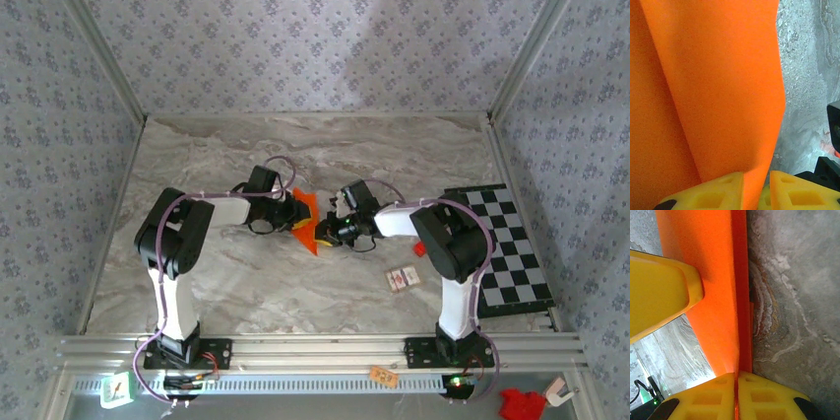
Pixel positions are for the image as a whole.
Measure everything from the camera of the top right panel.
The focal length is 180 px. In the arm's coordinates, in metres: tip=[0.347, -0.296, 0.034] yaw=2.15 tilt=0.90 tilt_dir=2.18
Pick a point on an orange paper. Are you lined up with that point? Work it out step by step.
Orange paper: pixel (718, 93)
Where the gripper would land if it went straight down: (750, 178)
Gap right in the image ≈ -0.014 m
Gap up in the image ≈ 0.048 m
Image right, in the arm's axes = (cos(yaw), sin(yaw)) = (cos(2.15), sin(2.15)) = (-0.547, 0.837)
Image up, in the arm's axes = (-sin(yaw), cos(yaw)) = (-0.837, -0.547)
Move = gap right × image right + gap up × image up = -0.014 × (-0.547, 0.837) + 0.048 × (-0.837, -0.547) = (-0.033, -0.038) m
Target = tip + move = (0.347, -0.296) + (-0.033, -0.038) = (0.314, -0.334) m
Length of the move = √((-0.033)² + (-0.038)²) = 0.050 m
Lined up (within 0.02 m)? 0.050 ≥ 0.02, so no
